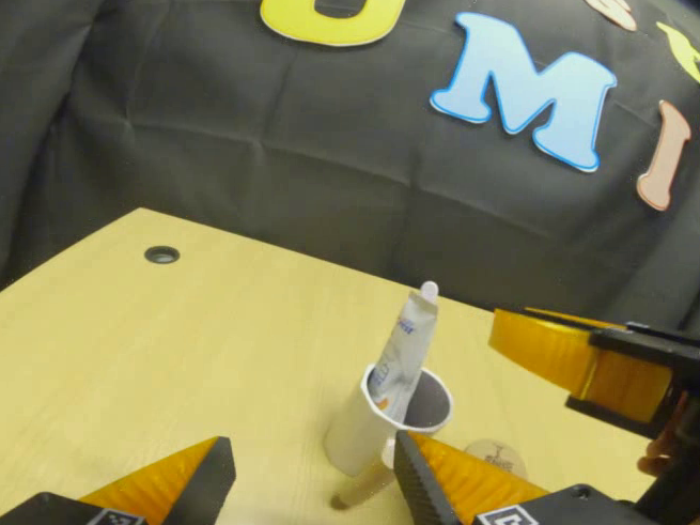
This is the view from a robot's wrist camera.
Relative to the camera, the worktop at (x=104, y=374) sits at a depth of 26.2 centimeters.
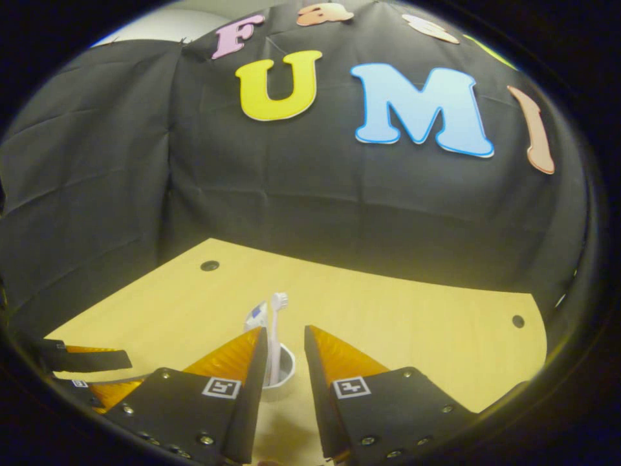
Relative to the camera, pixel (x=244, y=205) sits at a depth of 72.2 centimeters.
